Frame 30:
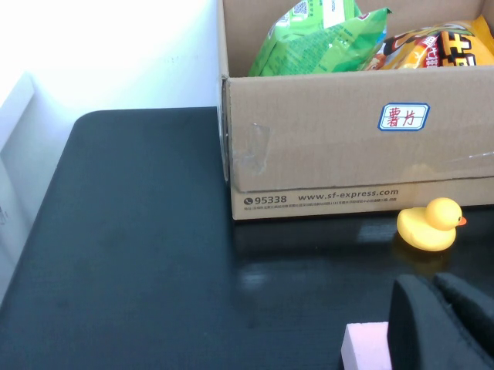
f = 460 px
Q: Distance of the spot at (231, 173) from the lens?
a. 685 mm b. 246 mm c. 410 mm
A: c.
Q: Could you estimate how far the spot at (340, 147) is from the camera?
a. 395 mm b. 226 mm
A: a.
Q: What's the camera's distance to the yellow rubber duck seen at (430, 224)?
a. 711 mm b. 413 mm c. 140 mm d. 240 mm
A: b.
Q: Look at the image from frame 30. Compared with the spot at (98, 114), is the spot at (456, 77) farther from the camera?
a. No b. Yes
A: a.
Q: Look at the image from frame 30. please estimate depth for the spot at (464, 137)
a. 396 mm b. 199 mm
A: a.
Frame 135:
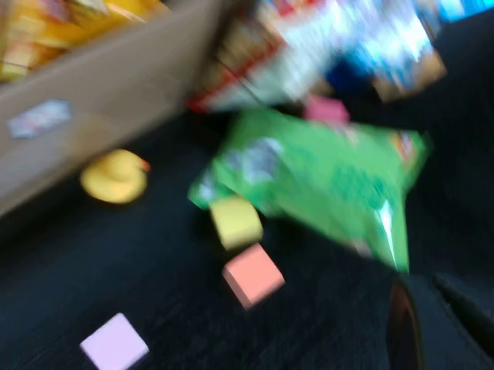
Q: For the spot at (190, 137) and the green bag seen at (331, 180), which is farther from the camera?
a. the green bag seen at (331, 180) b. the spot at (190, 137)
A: b.
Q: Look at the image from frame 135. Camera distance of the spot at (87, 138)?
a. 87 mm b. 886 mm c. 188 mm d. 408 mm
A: d.
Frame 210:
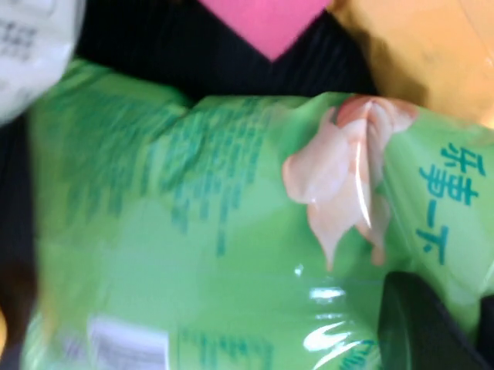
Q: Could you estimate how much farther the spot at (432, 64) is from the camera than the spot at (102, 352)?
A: 24 mm
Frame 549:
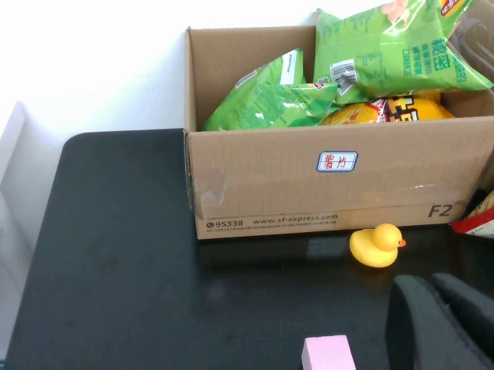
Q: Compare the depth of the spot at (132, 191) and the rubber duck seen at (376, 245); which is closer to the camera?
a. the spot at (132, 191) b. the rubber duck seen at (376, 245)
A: b.
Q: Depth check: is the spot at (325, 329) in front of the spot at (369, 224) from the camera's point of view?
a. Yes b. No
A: a.
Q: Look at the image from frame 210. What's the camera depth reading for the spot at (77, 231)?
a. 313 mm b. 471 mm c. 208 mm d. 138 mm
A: d.
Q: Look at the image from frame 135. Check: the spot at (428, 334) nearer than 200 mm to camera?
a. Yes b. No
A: a.
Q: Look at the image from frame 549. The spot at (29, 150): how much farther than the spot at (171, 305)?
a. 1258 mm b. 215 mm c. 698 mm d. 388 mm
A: b.
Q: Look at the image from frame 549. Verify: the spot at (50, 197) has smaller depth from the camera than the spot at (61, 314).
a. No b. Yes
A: a.
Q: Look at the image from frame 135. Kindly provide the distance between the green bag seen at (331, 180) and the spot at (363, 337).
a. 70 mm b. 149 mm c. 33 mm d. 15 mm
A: b.
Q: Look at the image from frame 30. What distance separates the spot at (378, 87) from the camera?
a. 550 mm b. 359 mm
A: b.
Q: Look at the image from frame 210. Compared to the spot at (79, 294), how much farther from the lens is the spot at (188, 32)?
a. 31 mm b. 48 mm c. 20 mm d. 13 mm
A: b.
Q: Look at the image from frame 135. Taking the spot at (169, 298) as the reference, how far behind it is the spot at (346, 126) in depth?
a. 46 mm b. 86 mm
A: b.
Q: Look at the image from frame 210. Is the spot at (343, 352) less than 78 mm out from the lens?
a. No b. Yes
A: a.
